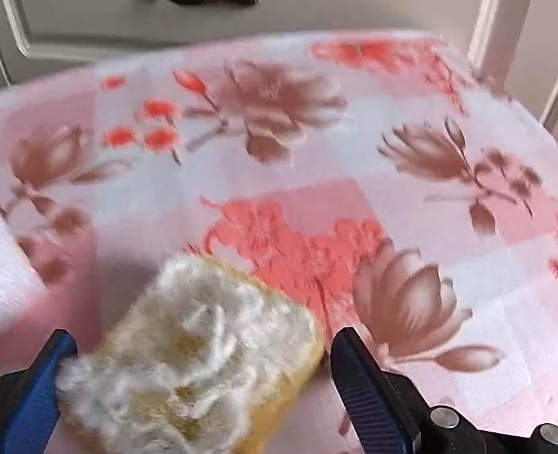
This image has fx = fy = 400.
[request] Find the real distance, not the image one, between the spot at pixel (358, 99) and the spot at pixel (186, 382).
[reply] Just about 18.8 cm.
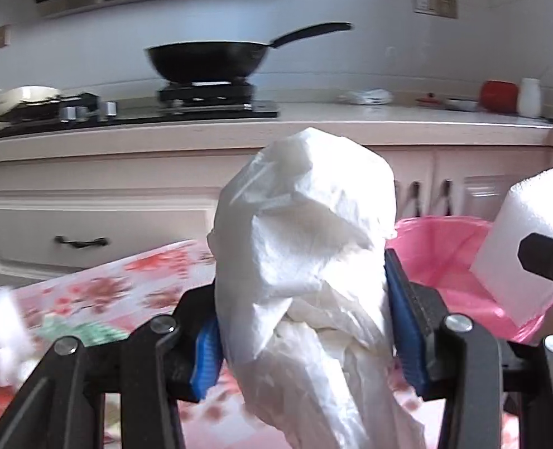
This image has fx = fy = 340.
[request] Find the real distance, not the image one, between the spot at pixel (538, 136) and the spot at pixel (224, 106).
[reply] Just about 65.2 cm.
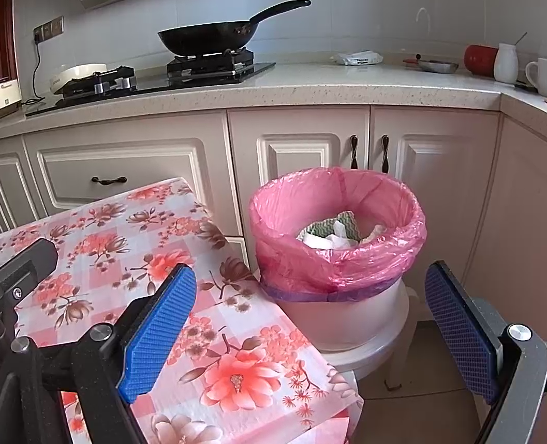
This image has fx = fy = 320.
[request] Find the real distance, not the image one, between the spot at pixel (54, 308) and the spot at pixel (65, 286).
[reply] Just about 5.0 cm.
